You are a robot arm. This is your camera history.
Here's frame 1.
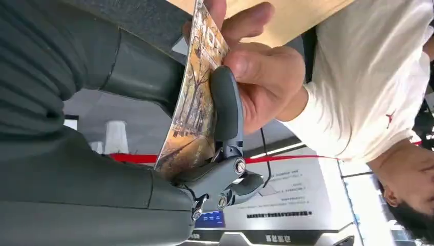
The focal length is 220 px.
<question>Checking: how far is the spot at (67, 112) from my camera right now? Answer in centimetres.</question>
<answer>Depth: 189 centimetres.</answer>
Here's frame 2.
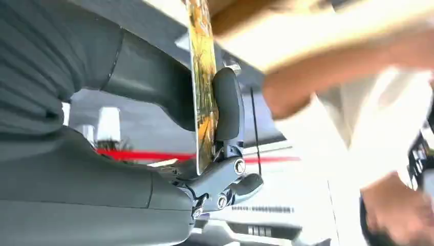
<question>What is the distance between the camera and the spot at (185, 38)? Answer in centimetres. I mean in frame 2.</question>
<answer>149 centimetres.</answer>
